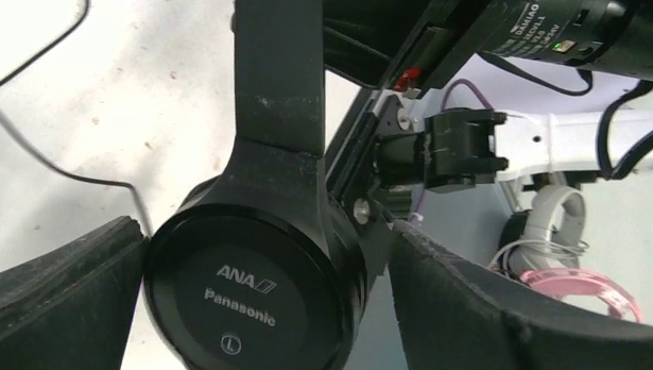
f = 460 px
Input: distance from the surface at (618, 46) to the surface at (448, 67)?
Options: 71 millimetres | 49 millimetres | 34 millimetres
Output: 71 millimetres
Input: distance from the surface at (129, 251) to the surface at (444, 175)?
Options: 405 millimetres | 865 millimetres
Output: 405 millimetres
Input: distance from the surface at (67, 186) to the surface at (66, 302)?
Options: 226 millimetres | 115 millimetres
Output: 226 millimetres
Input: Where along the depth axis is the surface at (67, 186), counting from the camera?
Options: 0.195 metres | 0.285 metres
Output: 0.285 metres
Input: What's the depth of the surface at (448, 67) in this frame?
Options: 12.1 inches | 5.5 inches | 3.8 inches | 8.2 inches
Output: 8.2 inches
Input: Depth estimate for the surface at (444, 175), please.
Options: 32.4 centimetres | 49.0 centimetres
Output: 49.0 centimetres
